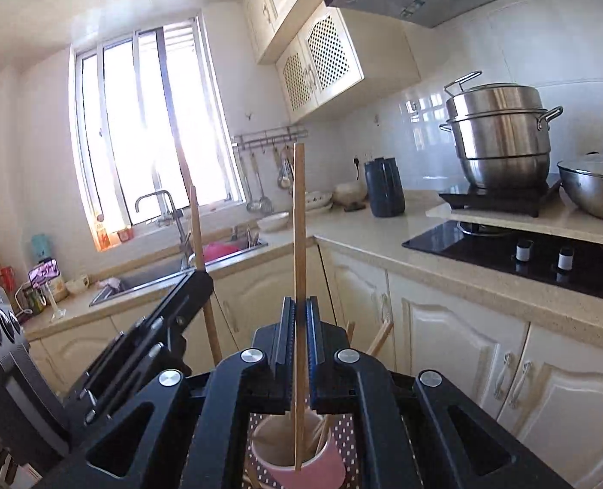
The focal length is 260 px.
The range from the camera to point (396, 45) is 803 mm.
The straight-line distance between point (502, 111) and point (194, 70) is 1621 mm.
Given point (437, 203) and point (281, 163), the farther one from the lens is point (281, 163).
